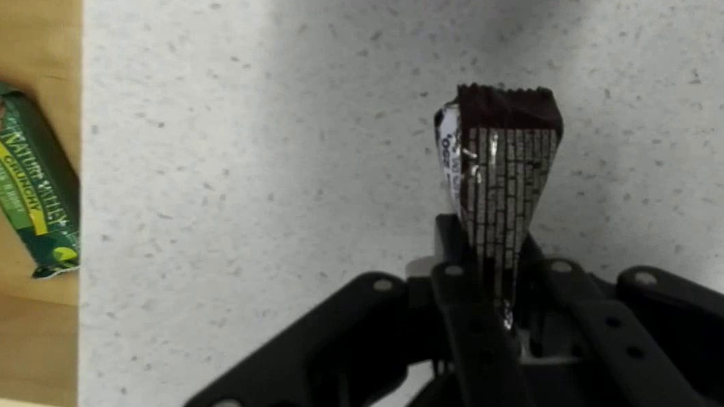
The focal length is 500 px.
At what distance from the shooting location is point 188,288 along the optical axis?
187 millimetres

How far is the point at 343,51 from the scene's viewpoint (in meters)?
0.156

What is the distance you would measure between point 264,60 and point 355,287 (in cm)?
8.0

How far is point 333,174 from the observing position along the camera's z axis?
17.1 centimetres

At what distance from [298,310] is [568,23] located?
0.136 metres

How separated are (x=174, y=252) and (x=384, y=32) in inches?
4.14

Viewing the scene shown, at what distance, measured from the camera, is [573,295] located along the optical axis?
11.1 centimetres

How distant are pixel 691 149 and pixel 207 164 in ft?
0.539

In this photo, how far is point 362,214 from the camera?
17.6 cm

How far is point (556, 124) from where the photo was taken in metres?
0.130

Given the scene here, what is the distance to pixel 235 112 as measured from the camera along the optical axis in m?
0.164

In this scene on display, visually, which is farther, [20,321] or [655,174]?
[20,321]

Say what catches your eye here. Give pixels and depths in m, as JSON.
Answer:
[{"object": "green bar", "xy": [20, 172], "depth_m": 0.309}, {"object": "desk", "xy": [253, 157], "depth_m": 0.169}, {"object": "dark wrapped bar", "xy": [512, 165], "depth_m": 0.132}]

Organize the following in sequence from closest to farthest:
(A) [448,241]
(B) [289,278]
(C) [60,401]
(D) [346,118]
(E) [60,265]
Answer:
(A) [448,241], (D) [346,118], (B) [289,278], (C) [60,401], (E) [60,265]

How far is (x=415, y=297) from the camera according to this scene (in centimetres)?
12.3

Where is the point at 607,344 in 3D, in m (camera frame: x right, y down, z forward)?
(0.044, 0.025, 0.088)

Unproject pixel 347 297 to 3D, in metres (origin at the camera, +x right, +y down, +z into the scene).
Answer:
(-0.003, 0.022, 0.116)

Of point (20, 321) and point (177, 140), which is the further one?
point (20, 321)
